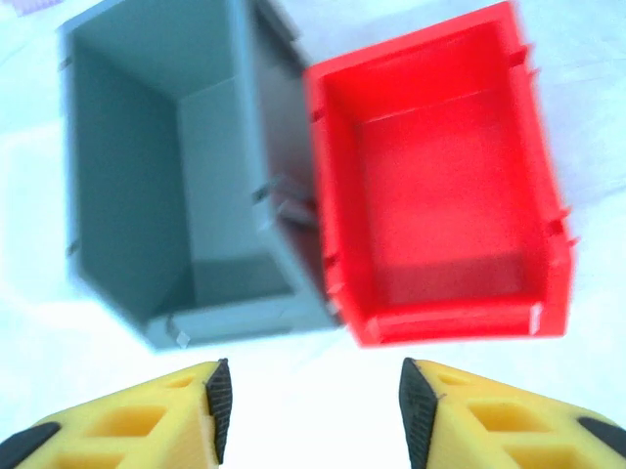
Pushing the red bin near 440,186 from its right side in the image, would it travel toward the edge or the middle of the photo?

The middle.

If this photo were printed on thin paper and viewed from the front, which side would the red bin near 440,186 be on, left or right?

Right.

